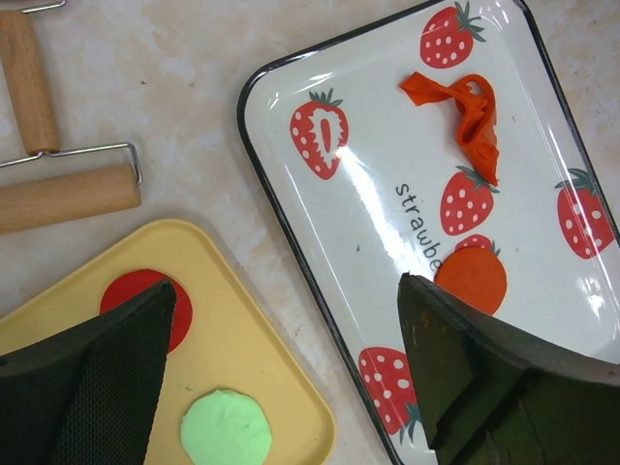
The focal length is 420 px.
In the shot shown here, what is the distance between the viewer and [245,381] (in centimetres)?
30.9

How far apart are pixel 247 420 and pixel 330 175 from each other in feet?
0.637

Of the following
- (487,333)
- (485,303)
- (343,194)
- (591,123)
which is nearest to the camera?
(487,333)

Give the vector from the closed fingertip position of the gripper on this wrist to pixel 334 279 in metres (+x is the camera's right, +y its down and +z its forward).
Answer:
(0.025, 0.017, 0.177)

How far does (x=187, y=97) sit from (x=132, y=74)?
4.2 centimetres

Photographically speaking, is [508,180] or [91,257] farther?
[508,180]

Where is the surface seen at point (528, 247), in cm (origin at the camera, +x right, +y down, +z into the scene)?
(18.7, 1.3, 36.6)

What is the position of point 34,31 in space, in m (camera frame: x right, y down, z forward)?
(-0.193, -0.140, 0.281)

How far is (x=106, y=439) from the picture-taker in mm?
87

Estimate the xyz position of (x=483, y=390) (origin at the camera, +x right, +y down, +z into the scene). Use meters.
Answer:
(0.036, 0.033, 0.087)

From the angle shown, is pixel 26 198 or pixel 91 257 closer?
pixel 26 198

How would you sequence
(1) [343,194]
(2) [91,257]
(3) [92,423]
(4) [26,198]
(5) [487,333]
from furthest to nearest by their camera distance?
(1) [343,194] > (2) [91,257] > (4) [26,198] > (5) [487,333] > (3) [92,423]

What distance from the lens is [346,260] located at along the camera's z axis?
328 millimetres

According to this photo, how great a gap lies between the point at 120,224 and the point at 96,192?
3.5 centimetres

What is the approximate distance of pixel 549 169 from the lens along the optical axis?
0.372 metres

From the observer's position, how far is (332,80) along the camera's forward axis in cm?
32.7

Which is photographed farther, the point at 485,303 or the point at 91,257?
the point at 485,303

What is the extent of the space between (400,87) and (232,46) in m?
0.136

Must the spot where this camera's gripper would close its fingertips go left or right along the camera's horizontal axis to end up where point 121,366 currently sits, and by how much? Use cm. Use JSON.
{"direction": "left", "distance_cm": 3.7}

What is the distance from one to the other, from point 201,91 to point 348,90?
11.3 cm

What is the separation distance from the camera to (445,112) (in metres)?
0.348

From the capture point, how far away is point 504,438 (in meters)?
0.079

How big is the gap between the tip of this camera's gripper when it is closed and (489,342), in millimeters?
72

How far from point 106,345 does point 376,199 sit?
0.885ft

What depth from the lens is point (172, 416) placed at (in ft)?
0.975

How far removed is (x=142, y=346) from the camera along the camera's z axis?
10.8 cm

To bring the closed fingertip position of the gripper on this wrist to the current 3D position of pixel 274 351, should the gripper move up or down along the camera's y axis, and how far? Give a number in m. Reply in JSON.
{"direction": "down", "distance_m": 0.070}
